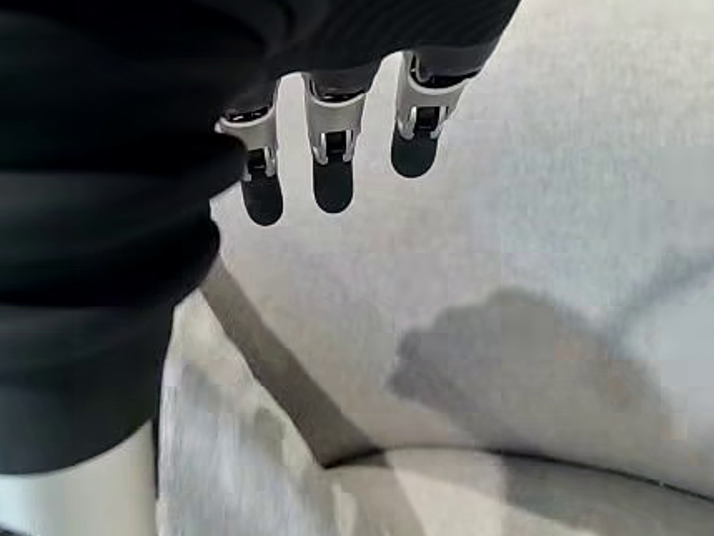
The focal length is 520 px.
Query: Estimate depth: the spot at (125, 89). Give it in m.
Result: About 0.047 meters.
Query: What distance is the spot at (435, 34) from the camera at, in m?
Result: 0.098 meters.
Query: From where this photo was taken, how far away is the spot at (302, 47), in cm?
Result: I'd say 8.5 centimeters.
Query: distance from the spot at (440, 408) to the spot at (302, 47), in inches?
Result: It comes to 10.4 inches.
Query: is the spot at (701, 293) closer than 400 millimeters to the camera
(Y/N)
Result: Y.
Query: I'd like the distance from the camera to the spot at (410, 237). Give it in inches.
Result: Looks like 10.7 inches.
